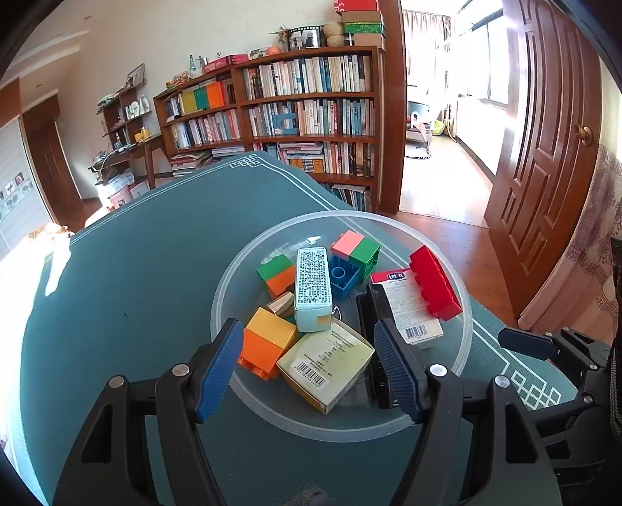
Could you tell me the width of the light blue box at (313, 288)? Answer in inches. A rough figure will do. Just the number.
1

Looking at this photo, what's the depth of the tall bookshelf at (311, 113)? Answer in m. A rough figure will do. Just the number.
1.14

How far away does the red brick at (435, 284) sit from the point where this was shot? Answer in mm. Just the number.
176

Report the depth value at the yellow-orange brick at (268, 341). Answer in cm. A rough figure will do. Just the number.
15

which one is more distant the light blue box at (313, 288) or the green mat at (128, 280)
green mat

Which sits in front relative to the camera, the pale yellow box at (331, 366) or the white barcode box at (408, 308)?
pale yellow box

